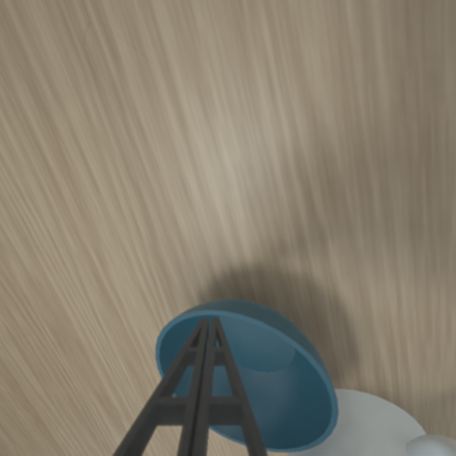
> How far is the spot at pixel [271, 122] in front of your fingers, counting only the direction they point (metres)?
Something like 0.030 m.
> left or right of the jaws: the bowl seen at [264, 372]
Should be right.
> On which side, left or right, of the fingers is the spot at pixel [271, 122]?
Confirmed: right.
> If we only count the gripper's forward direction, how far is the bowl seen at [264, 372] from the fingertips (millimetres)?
About 53 mm along the axis.
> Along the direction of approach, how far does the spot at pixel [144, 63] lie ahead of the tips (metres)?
It's 0.047 m.
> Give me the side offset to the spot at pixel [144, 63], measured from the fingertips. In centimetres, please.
Should be 3.5 cm left.
